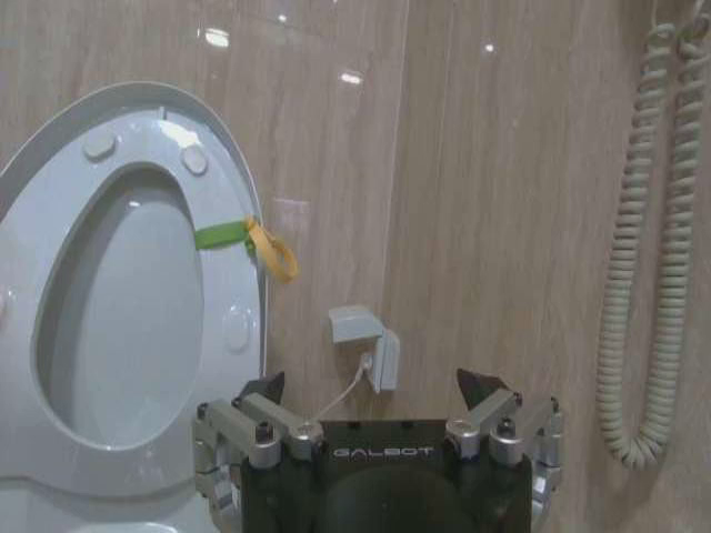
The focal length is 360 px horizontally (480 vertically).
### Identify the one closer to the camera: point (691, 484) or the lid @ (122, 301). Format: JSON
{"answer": "point (691, 484)"}

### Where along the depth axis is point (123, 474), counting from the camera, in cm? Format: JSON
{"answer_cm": 45.2}

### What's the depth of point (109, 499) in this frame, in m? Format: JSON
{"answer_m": 0.455}

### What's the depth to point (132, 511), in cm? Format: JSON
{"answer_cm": 46.3}

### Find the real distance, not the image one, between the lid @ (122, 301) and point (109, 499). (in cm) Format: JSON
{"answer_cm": 20.5}

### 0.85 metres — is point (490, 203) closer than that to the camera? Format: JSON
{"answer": true}

